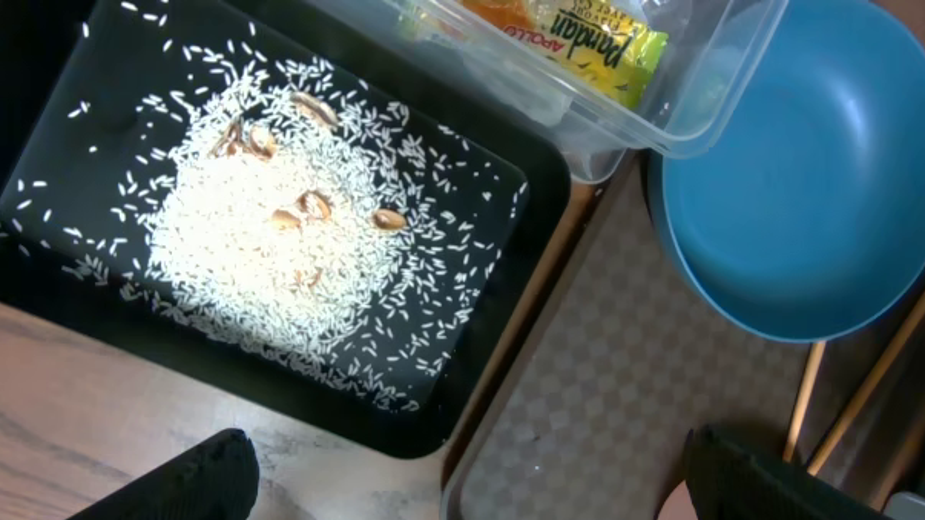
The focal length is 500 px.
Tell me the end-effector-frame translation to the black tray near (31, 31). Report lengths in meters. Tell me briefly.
Head 0.204m to the left, 0.074m up and 0.187m forward.
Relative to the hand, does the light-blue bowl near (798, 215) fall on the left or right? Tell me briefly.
That's right.
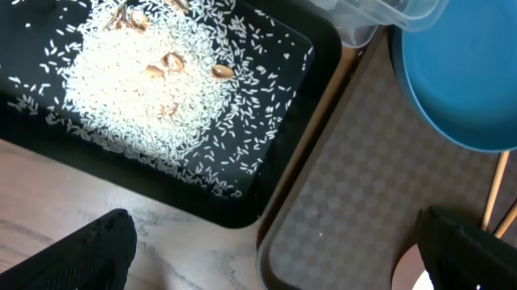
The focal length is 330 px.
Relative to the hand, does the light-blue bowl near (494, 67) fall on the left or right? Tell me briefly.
That's right.
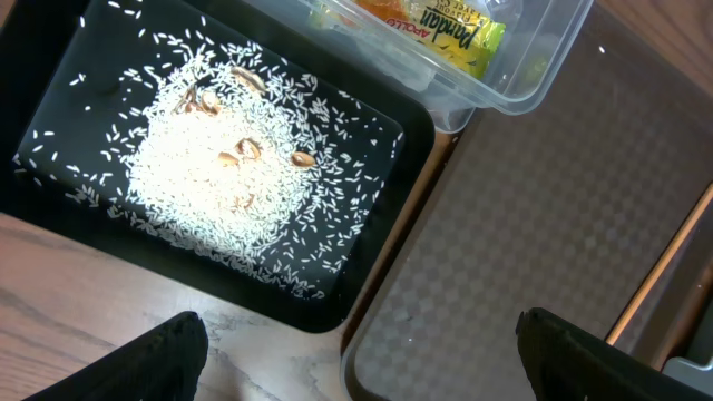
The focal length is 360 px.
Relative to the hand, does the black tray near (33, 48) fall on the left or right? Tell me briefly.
That's left.
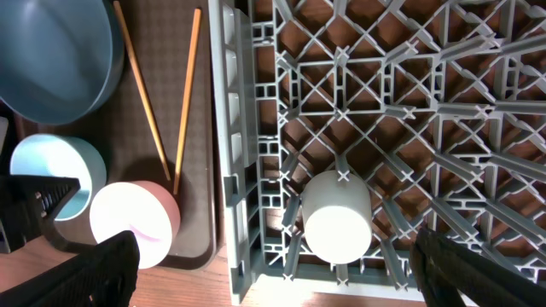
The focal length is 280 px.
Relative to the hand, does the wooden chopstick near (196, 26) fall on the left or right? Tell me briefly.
That's left.
